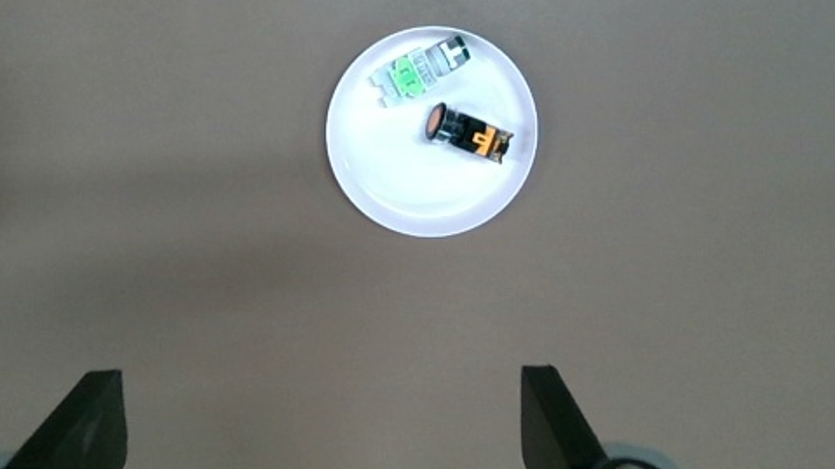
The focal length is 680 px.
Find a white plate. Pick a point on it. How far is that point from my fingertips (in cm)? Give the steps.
Where the fingertips would meet: pixel (322, 380), depth ≈ 16.4 cm
White plate: pixel (419, 185), depth ≈ 60.6 cm
Ahead = object depth − fingertip depth = 60.6 − 16.4 = 44.2 cm
Right of the fingertips ≈ 5.8 cm
Down from the fingertips ≈ -1.5 cm
Total distance = √(ahead² + right² + down²) = √(44.2² + 5.8² + (-1.5)²) = 44.6 cm
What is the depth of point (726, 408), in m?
0.637
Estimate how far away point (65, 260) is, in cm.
61.0
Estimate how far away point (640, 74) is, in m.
0.601
